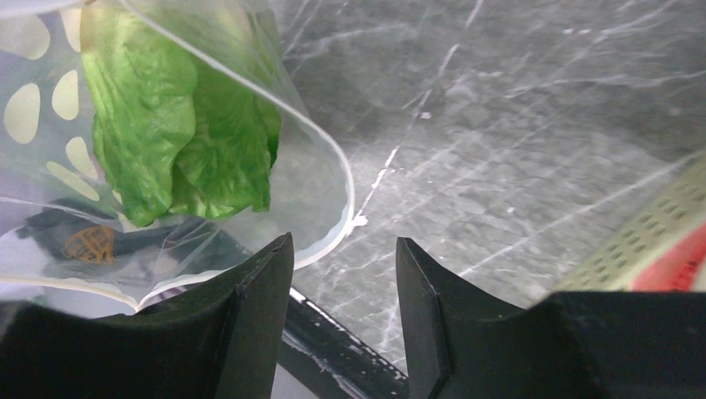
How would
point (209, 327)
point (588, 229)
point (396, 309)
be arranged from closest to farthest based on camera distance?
point (209, 327) → point (588, 229) → point (396, 309)

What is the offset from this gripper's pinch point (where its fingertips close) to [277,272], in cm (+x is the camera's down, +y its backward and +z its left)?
(0.6, 3.1, 2.1)

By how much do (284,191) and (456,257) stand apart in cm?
19.9

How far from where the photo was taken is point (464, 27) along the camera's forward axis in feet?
0.96

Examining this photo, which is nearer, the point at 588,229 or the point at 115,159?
the point at 115,159

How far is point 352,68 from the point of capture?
34.0 centimetres

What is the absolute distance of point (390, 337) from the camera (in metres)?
0.40

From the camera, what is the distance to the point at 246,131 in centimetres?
21.3

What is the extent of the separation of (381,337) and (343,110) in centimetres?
25.1

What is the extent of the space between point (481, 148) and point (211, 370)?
0.29 metres

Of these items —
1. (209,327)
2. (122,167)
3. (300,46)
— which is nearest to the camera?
(209,327)

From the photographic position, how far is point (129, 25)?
183 mm

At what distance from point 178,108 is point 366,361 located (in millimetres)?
352

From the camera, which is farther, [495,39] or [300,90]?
[300,90]

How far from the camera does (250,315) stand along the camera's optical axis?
0.09m

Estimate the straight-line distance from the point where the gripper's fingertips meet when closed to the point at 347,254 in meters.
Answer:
0.25

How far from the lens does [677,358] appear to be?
0.03 m

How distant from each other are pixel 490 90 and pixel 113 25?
261mm

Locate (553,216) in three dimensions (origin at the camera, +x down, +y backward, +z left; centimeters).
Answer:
(1.6, -30.2, -16.3)

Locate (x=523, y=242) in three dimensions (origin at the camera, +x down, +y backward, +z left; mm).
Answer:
(39, -318, -145)

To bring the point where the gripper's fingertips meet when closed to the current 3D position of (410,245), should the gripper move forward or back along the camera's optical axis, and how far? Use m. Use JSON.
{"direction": "back", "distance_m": 0.021}

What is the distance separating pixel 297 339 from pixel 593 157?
378 millimetres

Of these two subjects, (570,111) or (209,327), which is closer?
(209,327)

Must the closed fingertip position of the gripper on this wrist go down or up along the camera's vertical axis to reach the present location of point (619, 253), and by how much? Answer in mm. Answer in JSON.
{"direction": "down", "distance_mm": 21}

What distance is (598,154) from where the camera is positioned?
0.28 meters

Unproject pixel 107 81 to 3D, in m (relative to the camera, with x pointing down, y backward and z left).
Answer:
(-0.060, -0.185, 0.130)

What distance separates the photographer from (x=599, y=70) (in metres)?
0.26
